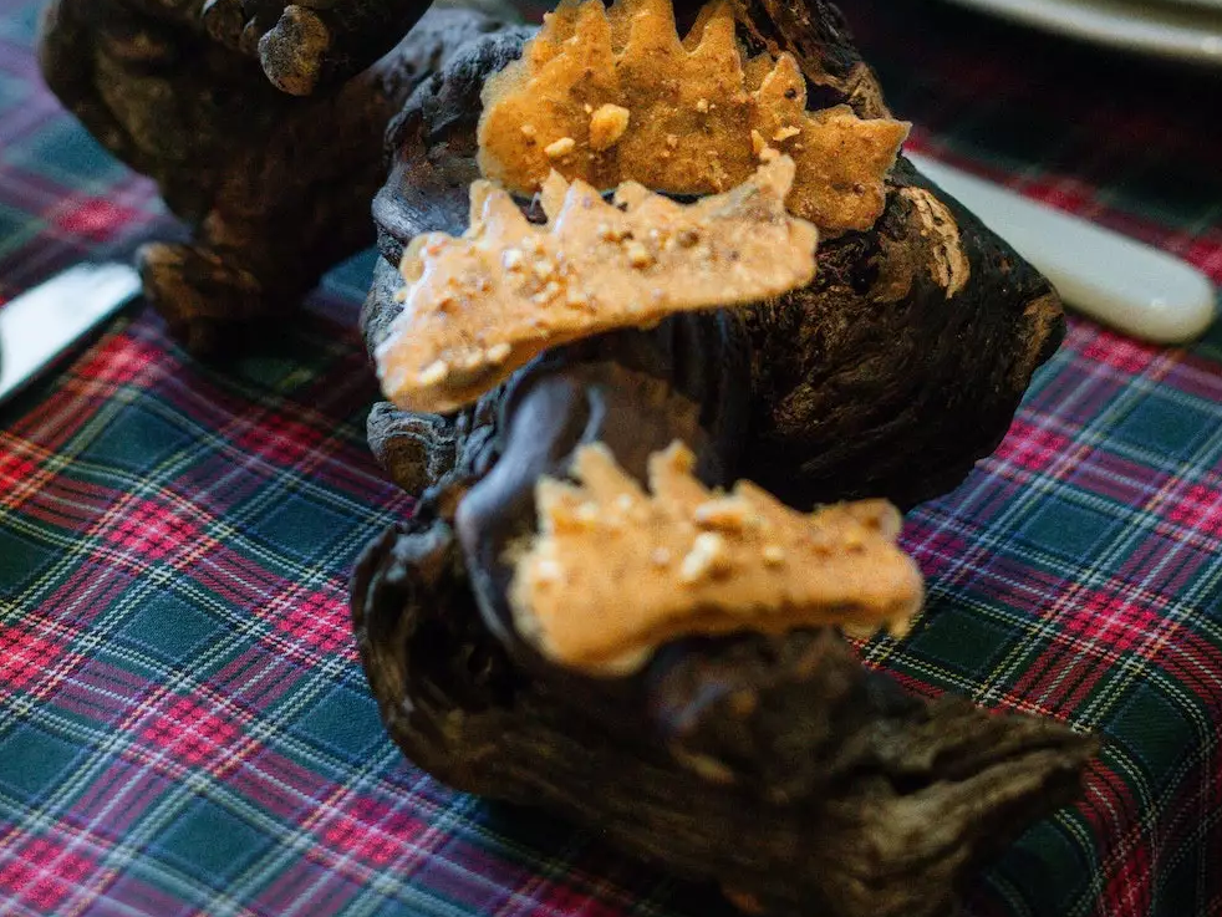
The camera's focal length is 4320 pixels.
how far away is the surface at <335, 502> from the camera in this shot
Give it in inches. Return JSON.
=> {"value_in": 35.4}
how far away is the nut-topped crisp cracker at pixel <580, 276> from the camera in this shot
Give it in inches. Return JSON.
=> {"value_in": 31.0}
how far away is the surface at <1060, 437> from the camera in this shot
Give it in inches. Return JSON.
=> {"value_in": 36.6}
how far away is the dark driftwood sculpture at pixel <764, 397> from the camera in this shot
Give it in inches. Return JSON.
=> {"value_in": 32.8}
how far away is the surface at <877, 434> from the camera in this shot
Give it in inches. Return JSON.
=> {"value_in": 33.1}
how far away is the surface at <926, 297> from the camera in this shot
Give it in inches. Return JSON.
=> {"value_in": 32.9}
